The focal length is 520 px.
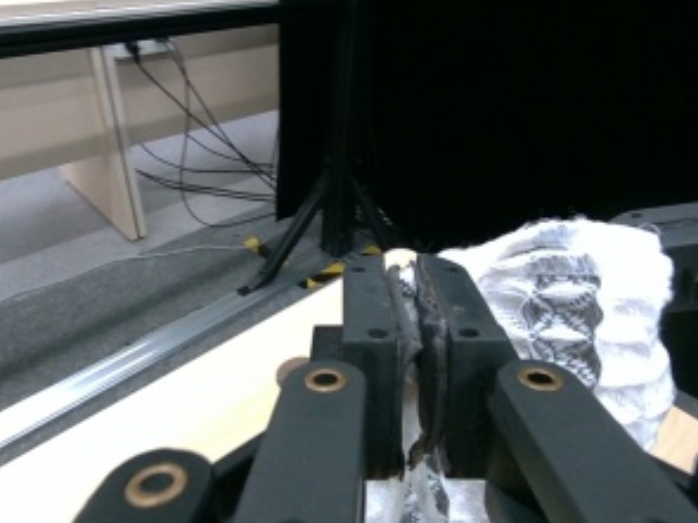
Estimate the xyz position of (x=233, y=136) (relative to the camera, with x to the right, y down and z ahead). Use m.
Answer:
(-0.523, -0.567, 2.332)

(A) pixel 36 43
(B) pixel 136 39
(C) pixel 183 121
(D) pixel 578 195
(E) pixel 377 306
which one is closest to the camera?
(E) pixel 377 306

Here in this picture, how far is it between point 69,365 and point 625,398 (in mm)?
1405

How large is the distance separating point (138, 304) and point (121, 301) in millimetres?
49

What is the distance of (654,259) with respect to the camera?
0.106 meters

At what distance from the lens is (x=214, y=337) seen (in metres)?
1.399

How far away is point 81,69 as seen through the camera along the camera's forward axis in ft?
4.372

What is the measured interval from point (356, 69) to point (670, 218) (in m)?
1.270

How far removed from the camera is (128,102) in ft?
4.851

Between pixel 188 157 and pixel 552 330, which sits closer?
pixel 552 330

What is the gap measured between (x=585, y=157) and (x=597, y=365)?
41.32 inches

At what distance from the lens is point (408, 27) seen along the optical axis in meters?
1.230

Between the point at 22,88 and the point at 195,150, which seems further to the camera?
the point at 195,150

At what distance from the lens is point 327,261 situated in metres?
1.675

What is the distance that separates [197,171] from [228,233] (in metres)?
0.462

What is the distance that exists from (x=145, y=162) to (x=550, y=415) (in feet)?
7.350

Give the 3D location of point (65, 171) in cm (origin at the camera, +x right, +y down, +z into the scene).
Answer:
(-104.8, -33.2, 190.9)

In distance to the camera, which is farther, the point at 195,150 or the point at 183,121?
the point at 195,150

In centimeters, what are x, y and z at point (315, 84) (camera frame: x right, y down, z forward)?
(-8.8, -47.2, 136.6)

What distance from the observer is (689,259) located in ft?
0.430

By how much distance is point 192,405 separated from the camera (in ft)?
1.524

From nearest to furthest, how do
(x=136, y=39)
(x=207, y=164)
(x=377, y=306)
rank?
(x=377, y=306)
(x=136, y=39)
(x=207, y=164)

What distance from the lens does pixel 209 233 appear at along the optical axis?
1.760 metres
